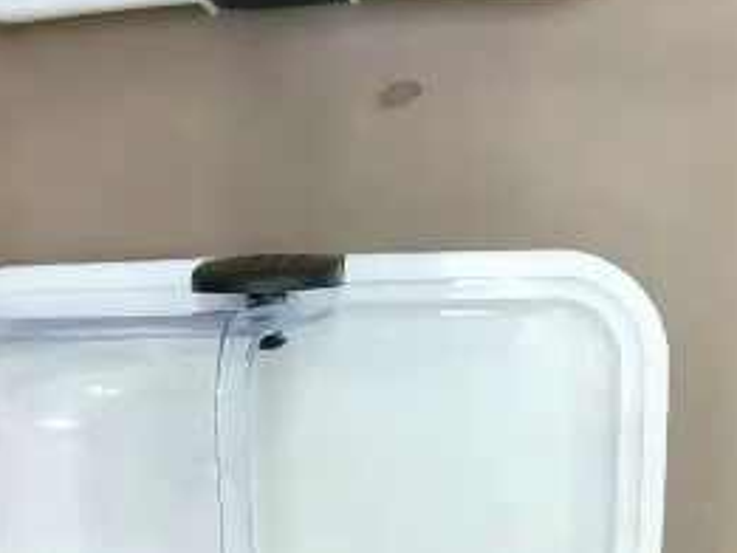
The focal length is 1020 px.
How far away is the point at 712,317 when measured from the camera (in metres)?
0.414

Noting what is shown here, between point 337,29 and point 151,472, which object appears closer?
point 151,472

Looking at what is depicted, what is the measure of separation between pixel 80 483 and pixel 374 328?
18.8cm

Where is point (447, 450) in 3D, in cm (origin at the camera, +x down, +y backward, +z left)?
(7.1, -41.5, -3.3)

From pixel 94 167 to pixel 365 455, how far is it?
0.550 ft

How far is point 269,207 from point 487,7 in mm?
123

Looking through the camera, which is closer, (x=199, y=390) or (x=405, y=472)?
(x=199, y=390)

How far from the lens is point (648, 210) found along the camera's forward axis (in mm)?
415

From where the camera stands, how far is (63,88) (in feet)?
1.396

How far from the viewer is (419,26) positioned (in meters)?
0.418

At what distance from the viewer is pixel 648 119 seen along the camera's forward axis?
1.357 ft

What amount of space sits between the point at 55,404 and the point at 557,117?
0.251 m

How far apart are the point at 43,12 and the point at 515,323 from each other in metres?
0.233

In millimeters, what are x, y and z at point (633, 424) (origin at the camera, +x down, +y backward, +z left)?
(57, -392, -105)

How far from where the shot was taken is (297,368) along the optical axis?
418 millimetres

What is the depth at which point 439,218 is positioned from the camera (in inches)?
16.49

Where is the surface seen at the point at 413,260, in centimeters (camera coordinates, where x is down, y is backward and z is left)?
(-0.6, -39.2, -1.7)

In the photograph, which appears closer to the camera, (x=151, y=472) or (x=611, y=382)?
(x=151, y=472)

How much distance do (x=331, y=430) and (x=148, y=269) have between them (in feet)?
0.328

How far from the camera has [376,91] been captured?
0.419m

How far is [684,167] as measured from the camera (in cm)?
41.4
